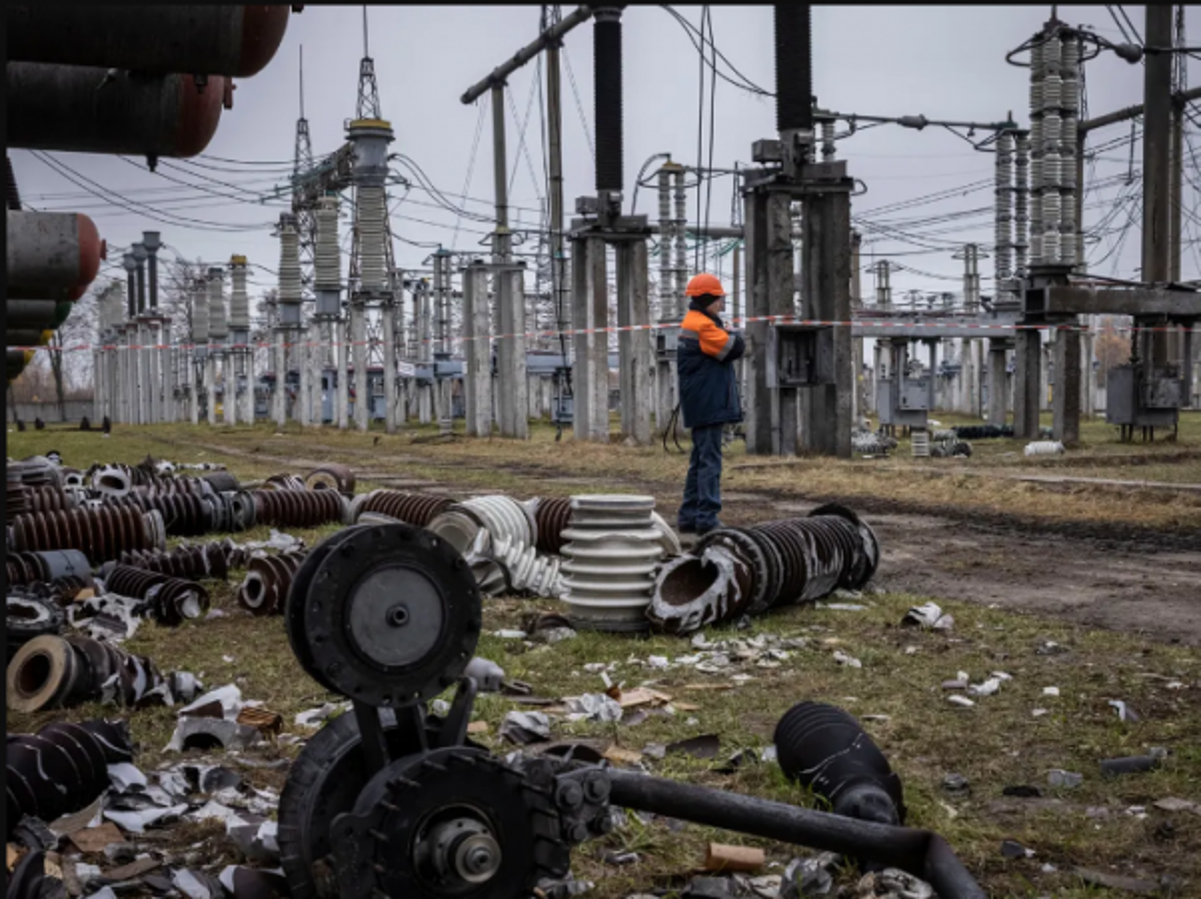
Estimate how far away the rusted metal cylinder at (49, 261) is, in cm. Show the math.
Edge pixels: (6, 251), (104, 251)
Physical size ≈ 28.2 cm
Size in pixels = 104 - 6 = 98 px
Focal length ≈ 1280 px
Depth = focal length * physical size / size in pixels = 1280 * 28.2 / 98 = 368.3 cm
